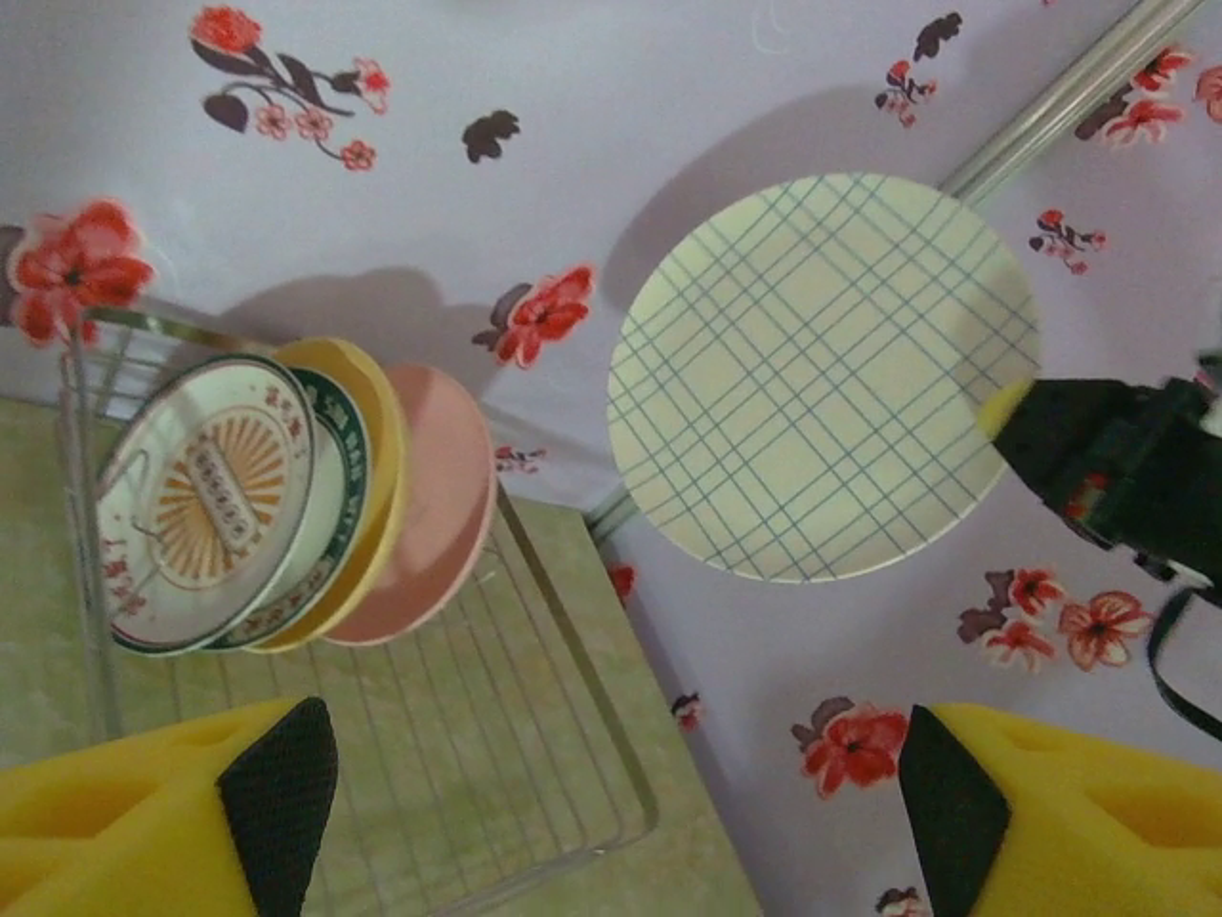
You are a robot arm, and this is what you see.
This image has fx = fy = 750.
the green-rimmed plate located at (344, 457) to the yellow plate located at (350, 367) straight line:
6 cm
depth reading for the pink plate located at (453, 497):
50 cm
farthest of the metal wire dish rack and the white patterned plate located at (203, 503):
The metal wire dish rack
